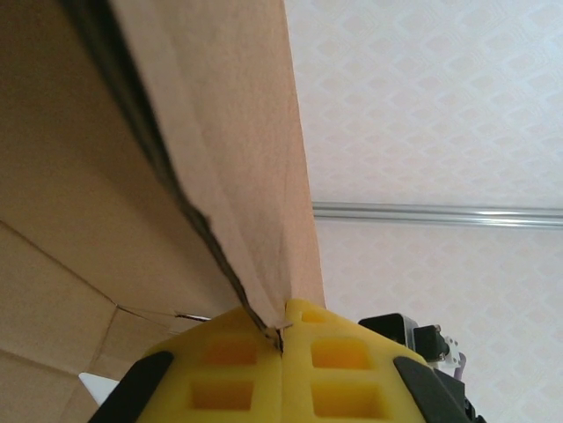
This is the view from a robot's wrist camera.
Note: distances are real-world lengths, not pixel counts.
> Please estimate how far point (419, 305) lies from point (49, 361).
68.1 cm.
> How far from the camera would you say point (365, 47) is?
46.0 cm.
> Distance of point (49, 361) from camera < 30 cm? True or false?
True.
